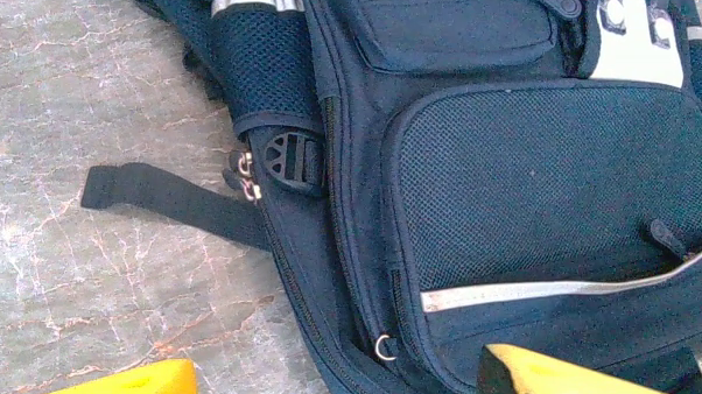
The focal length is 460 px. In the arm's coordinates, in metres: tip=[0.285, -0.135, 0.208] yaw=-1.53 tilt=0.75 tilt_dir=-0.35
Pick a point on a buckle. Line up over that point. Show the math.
Buckle: pixel (293, 159)
Spot straight below the gripper: (229, 330)
Error right in the image ≈ 0.019 m
Error up in the image ≈ 0.085 m
Image right, in the arm's axes = (cos(yaw), sin(yaw)) = (cos(-1.53), sin(-1.53)) = (0.041, -0.999)
Image up, in the arm's axes = (-sin(yaw), cos(yaw)) = (0.999, 0.041)
Move = error right · image right + error up · image up = 0.019 · (0.041, -0.999) + 0.085 · (0.999, 0.041) = (0.086, -0.015) m
Goal = tip + move = (0.285, -0.135) + (0.086, -0.015) = (0.371, -0.150) m
Length of the move = √(0.086² + (-0.015)²) = 0.087 m
Lined up before the move (within 0.02 m)? 0.087 ≥ 0.02, so no
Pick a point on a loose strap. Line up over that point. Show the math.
Loose strap: pixel (174, 198)
Spot straight below the gripper: (229, 330)
Error right in the image ≈ -0.037 m
Error up in the image ≈ 0.079 m
Image right, in the arm's axes = (cos(yaw), sin(yaw)) = (cos(-1.53), sin(-1.53)) = (0.041, -0.999)
Image up, in the arm's axes = (-sin(yaw), cos(yaw)) = (0.999, 0.041)
Move = error right · image right + error up · image up = -0.037 · (0.041, -0.999) + 0.079 · (0.999, 0.041) = (0.077, 0.040) m
Goal = tip + move = (0.285, -0.135) + (0.077, 0.040) = (0.362, -0.095) m
Length of the move = √(0.077² + 0.040²) = 0.087 m
Lined up before the move (within 0.02 m)? 0.087 ≥ 0.02, so no
